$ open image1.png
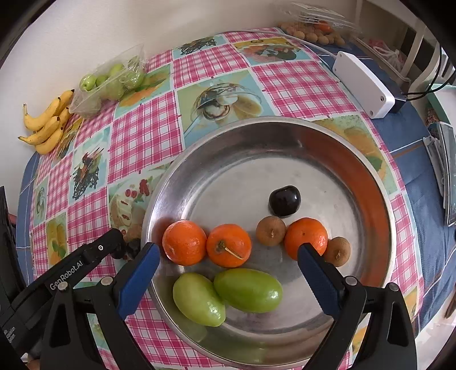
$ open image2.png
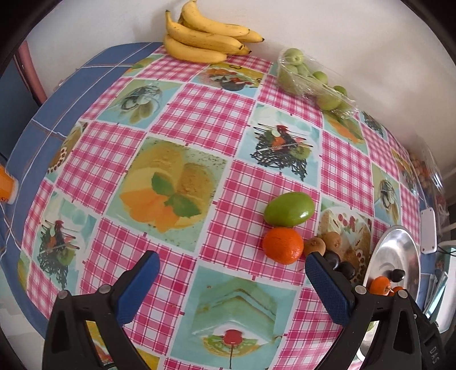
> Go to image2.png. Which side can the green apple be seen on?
right
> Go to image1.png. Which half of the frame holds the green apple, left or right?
left
